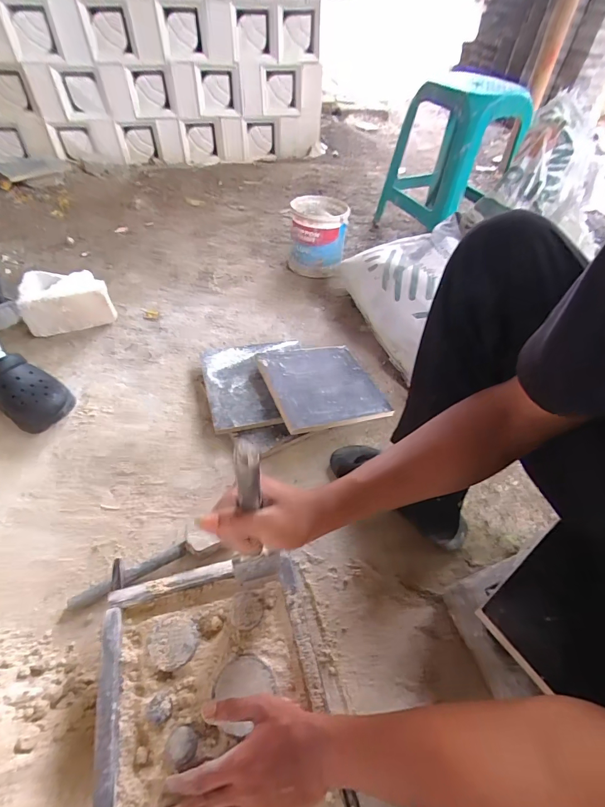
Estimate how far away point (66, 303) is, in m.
0.95
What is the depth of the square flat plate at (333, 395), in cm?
88.1
